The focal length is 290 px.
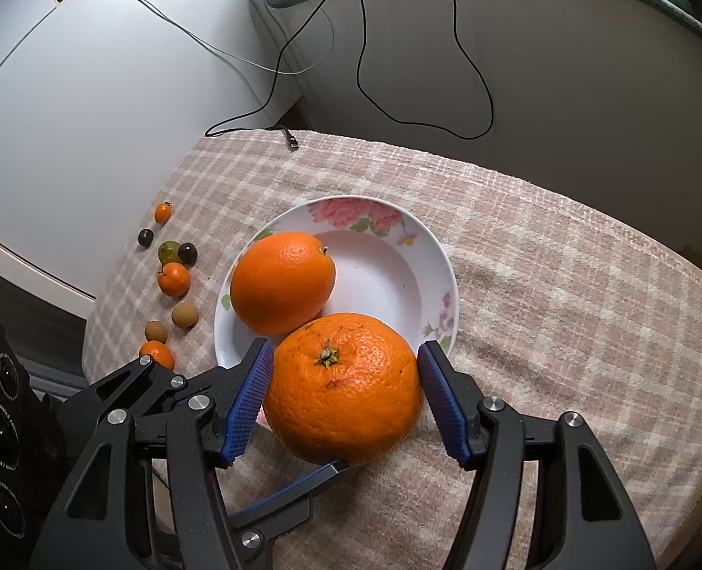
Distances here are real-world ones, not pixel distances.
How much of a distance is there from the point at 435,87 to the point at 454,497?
560 mm

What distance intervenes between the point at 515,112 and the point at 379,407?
509 mm

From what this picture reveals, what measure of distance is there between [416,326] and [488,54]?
42.4 cm

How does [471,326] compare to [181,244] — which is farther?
[181,244]

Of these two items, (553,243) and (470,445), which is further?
(553,243)

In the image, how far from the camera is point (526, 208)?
0.679 feet

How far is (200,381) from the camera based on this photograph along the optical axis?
0.121 meters

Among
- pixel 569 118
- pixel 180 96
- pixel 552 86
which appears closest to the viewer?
pixel 552 86

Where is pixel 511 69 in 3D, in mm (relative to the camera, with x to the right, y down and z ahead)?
(248, -322, 306)

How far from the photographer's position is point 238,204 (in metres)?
0.306

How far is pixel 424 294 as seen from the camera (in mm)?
186

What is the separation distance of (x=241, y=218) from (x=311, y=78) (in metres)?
0.436

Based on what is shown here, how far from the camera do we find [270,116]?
1.801 feet

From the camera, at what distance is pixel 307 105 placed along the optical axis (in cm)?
61.1

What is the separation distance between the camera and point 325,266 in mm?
187

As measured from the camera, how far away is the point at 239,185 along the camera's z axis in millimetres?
319

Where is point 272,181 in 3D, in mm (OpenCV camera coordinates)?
(-87, -114, 303)

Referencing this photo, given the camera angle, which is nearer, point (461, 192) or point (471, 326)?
point (471, 326)

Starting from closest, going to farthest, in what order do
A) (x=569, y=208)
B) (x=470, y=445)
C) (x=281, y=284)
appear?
(x=470, y=445) → (x=281, y=284) → (x=569, y=208)

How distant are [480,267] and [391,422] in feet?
0.472

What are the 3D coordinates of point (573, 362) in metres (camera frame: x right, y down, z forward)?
(0.154, 0.056, 0.156)

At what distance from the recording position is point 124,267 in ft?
1.120

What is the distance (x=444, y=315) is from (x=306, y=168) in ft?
0.707
